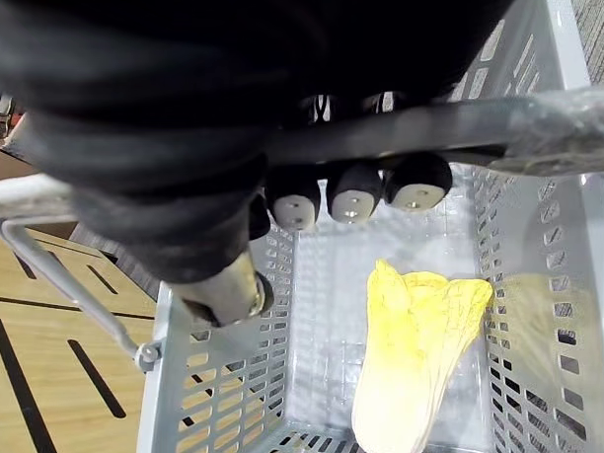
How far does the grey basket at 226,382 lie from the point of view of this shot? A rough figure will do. 24 cm
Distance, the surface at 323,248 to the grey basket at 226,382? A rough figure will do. 18 cm
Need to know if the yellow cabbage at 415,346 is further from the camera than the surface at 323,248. nope
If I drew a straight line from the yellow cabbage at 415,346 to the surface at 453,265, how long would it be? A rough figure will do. 10 cm
